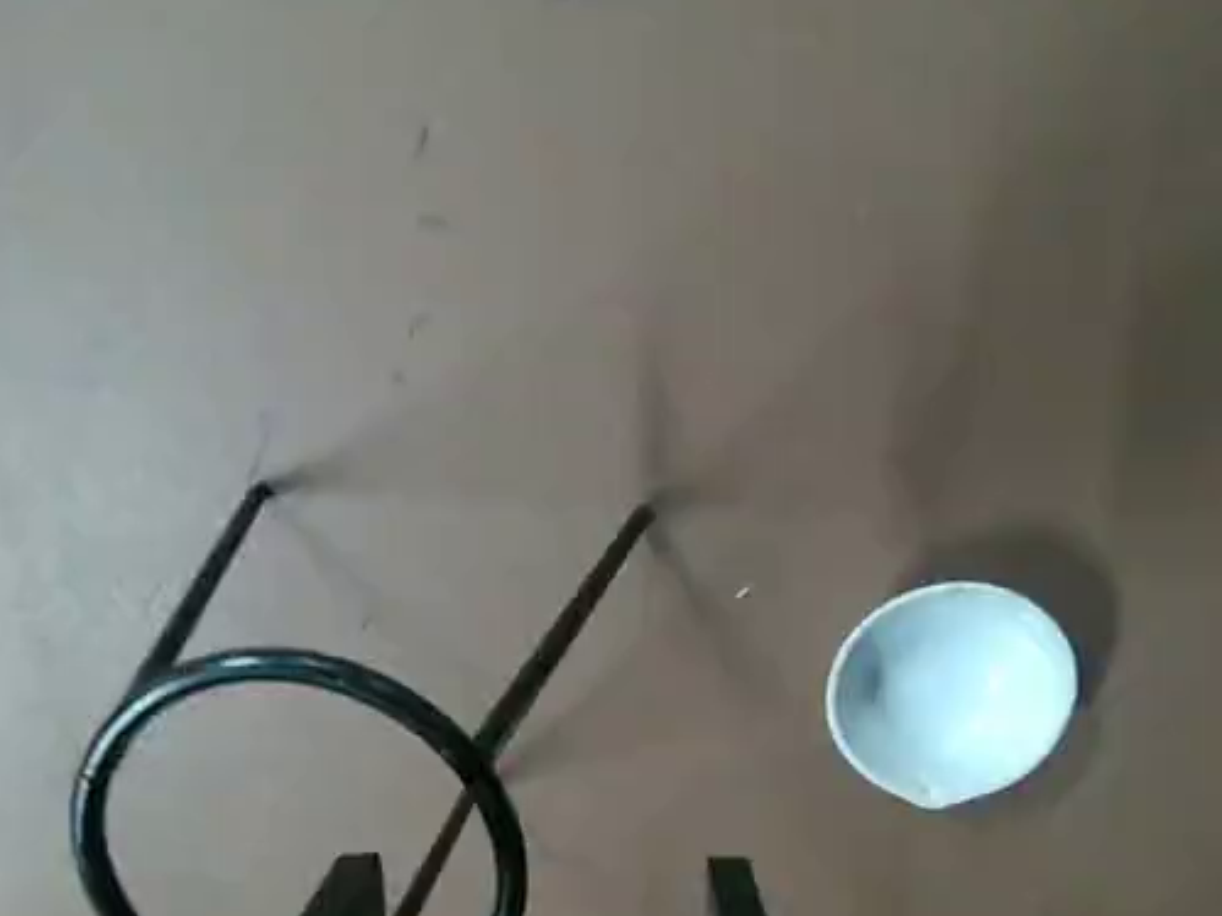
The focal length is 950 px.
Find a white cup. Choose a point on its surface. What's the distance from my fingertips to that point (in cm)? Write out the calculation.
Where the fingertips would meet: at (548, 894), depth ≈ 15.6 cm
White cup: at (953, 682), depth ≈ 26.6 cm
Ahead = object depth - fingertip depth = 26.6 - 15.6 = 11.0 cm
Right of the fingertips ≈ 10.8 cm
Down from the fingertips ≈ -2.1 cm
Distance = √(ahead² + right² + down²) = √(11.0² + 10.8² + (-2.1)²) = 15.6 cm
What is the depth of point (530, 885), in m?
0.311
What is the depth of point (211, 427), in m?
0.268
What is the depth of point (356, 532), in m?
0.275
